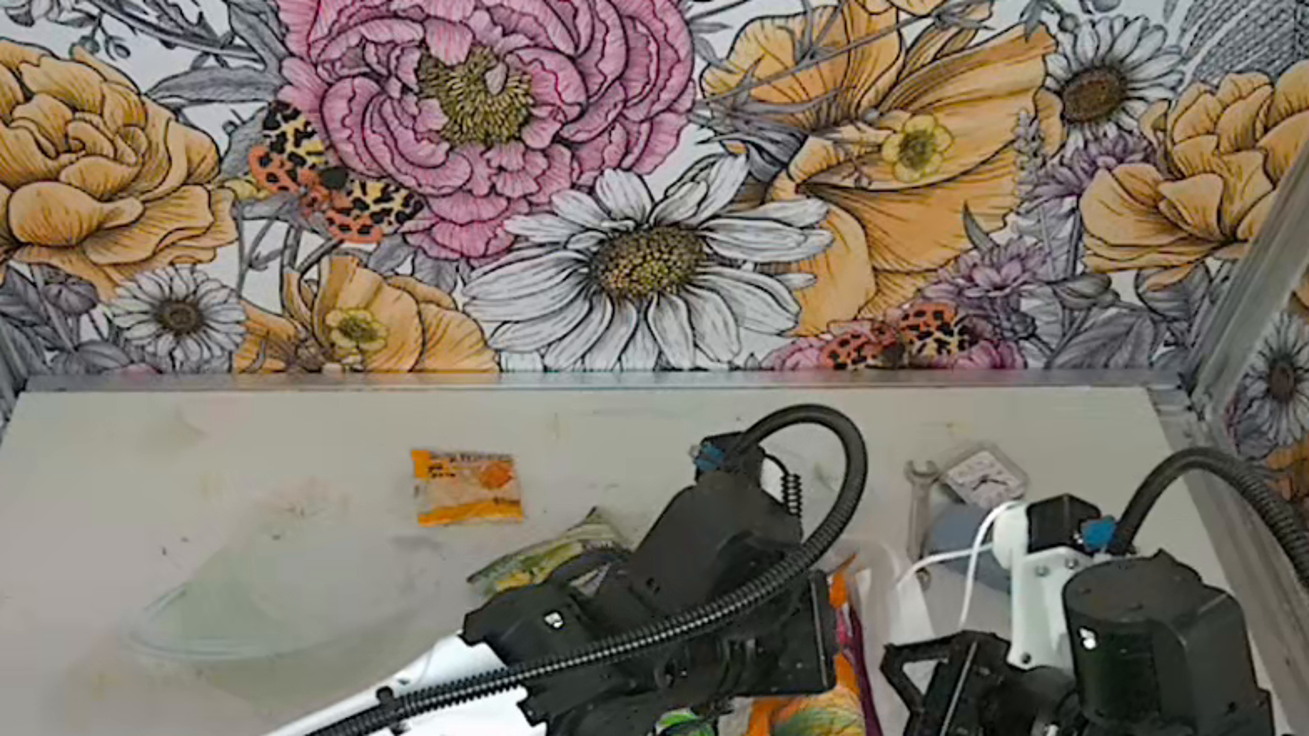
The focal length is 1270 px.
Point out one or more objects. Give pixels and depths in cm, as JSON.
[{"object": "small orange cracker packet", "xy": [451, 484], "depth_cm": 112.2}]
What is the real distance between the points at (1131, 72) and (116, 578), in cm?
93.4
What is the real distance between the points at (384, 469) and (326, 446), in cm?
7.8
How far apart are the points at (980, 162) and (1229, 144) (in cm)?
21.2
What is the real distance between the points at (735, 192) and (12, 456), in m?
0.696
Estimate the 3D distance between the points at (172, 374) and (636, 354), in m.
0.463
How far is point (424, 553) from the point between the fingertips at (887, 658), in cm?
47.6
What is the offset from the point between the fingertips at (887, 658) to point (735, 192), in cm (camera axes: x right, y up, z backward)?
-3.7, 36.0, -36.6
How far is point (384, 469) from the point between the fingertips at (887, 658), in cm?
54.1
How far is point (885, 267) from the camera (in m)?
1.176
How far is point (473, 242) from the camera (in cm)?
114.5
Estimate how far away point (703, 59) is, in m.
1.015
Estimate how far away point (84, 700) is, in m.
1.008
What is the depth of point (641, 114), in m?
1.050
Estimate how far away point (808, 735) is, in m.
0.721
